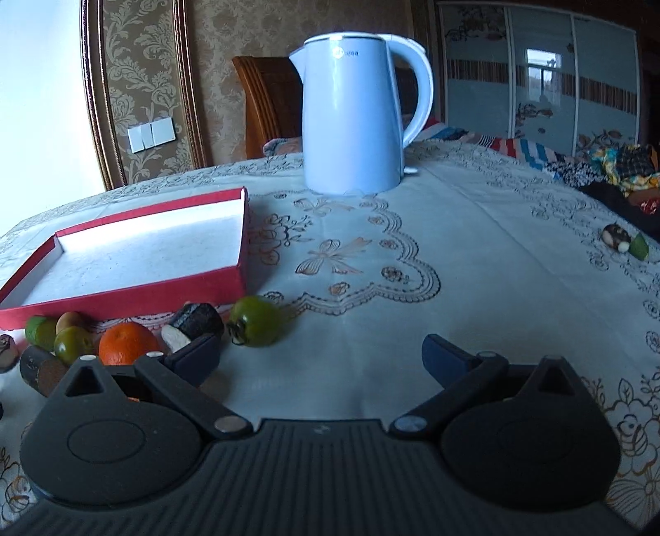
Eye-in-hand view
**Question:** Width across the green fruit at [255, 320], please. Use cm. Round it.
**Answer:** 3

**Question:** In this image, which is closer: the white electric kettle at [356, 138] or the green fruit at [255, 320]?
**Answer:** green fruit

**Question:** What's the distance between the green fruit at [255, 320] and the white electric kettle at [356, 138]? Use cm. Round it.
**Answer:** 30

